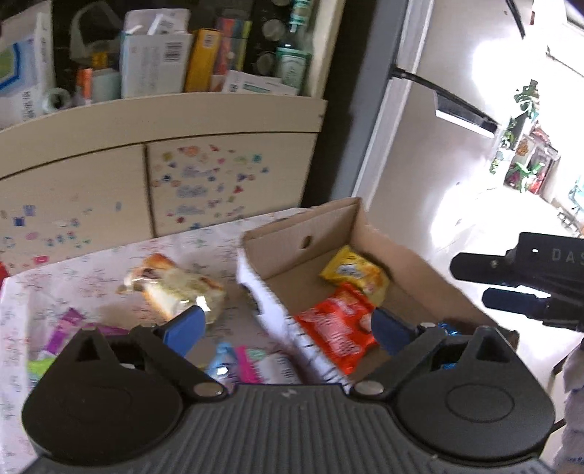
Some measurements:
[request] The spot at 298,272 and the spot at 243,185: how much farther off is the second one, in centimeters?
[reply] 6.4
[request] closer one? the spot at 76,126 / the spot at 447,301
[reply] spot at 76,126
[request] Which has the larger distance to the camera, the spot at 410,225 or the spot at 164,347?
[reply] spot at 410,225
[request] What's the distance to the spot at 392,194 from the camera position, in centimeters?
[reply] 47.8
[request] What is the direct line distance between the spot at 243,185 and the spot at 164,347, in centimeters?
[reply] 35.7
